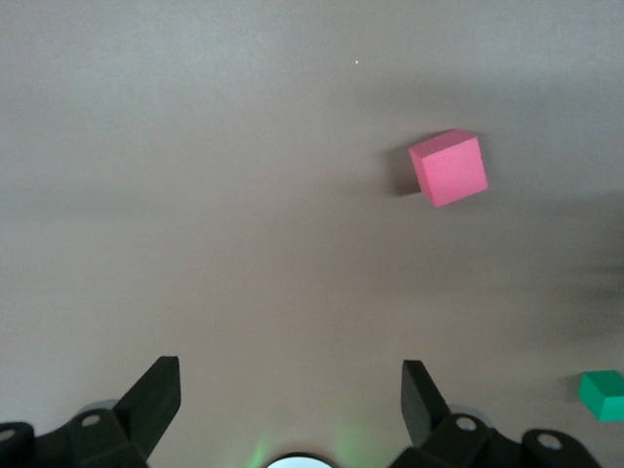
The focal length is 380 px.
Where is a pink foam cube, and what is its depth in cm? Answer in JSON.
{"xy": [447, 161], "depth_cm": 39.7}
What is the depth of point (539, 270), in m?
0.514
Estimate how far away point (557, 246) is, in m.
0.499
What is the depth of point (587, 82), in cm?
41.7
